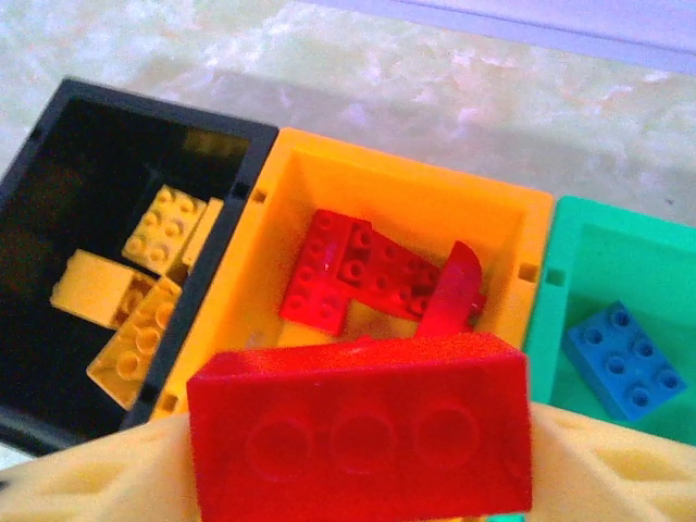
### How far away from the viewer does the black bin located at (120, 120) sit? Round it. Write numbers in words.
twenty-two centimetres

### For the orange bin located at (412, 196), give the up-or-down offset from the gripper's boresight in the wrist image. Round it. Write numbers in words.
up two centimetres

### What's the fingertip-to-target distance if the target is the red lego located at (358, 430)? Round it. Write numbers in words.
three centimetres

### What lateral correction lines the TCP up with the blue lego located at (623, 360)? Round it. Write numbers in words.
right thirteen centimetres

### The green bin located at (609, 245): still ahead of the fingertips after they advance 20 centimetres in the direction they face? True or false?
false

### What translation, sideways and vertical only, points the jaws at the green bin located at (609, 245)? Round it. Write numbers in words.
right ten centimetres, up one centimetre

### You're trying to reach the black bin located at (120, 120). Move left or right?
left

